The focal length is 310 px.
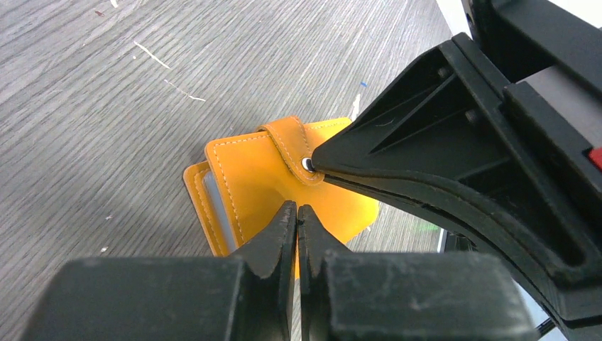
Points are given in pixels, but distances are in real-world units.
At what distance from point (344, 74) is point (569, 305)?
0.203 meters

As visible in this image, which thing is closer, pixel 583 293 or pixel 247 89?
pixel 583 293

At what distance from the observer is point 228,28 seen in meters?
0.170

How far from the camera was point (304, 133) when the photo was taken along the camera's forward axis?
0.165 metres

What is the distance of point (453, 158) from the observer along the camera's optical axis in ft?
0.345

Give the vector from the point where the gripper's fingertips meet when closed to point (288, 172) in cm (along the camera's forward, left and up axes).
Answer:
(0.6, 0.4, 1.8)

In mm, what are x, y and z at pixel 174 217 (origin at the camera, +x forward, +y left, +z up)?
(133, 55, -20)

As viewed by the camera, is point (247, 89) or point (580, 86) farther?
point (247, 89)

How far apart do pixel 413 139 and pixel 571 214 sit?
0.204ft

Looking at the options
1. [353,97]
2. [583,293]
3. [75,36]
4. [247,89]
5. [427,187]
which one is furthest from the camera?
[353,97]

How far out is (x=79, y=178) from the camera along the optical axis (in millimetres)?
112

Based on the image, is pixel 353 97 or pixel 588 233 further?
pixel 353 97

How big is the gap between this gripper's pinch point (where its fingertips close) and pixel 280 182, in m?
0.015

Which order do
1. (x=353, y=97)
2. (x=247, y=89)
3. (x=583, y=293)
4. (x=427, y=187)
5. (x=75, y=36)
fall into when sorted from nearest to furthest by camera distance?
1. (x=583, y=293)
2. (x=427, y=187)
3. (x=75, y=36)
4. (x=247, y=89)
5. (x=353, y=97)

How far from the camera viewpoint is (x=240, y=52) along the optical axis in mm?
173

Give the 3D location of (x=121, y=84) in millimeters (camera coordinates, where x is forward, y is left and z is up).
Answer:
(127, 75, 37)

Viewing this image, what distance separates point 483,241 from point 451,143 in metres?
0.035

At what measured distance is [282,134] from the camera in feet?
0.514

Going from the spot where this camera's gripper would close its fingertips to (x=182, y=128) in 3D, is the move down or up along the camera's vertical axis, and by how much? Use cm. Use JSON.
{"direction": "up", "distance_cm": 3.8}

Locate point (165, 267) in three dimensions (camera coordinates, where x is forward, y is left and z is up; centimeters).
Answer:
(3.4, 1.5, -1.0)

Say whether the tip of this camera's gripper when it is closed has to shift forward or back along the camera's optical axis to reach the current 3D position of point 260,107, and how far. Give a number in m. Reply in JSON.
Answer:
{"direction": "forward", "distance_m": 0.027}

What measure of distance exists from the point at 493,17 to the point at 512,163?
5.3 cm

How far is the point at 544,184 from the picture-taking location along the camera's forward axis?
71mm

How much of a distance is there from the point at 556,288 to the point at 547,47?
60 millimetres

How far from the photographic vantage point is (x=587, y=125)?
2.55 inches

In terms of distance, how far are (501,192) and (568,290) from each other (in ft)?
0.112

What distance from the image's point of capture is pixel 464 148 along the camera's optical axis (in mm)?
104
